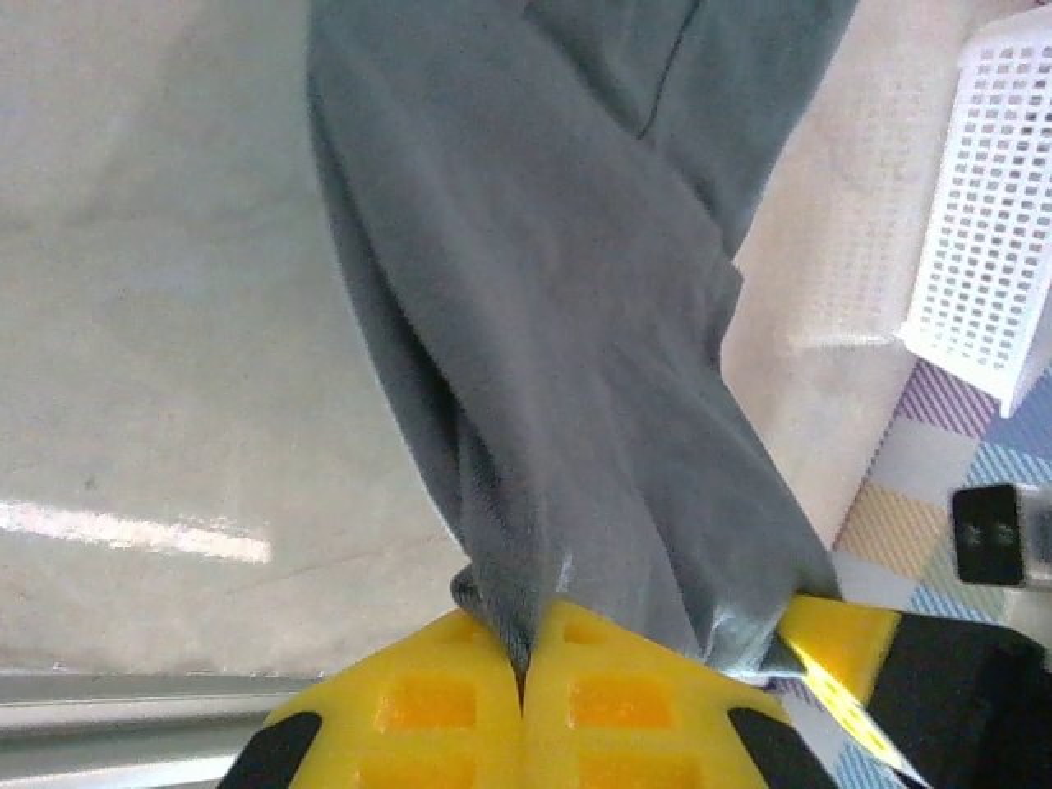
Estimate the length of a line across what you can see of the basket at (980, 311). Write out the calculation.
Actual size ≈ 28.6 cm
Opposite edges: (976, 36), (976, 385)
Size in pixels = 385 − 36 = 349 px
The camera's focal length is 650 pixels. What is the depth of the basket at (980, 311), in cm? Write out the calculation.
Depth = focal length × actual size / size in pixels = 650 × 28.6 / 349 = 53.3 cm
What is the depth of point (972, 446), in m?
0.715
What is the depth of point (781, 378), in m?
0.444
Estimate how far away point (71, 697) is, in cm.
18.2
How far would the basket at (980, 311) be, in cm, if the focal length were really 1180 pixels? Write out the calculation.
Depth = focal length × actual size / size in pixels = 1180 × 28.6 / 349 = 96.7 cm
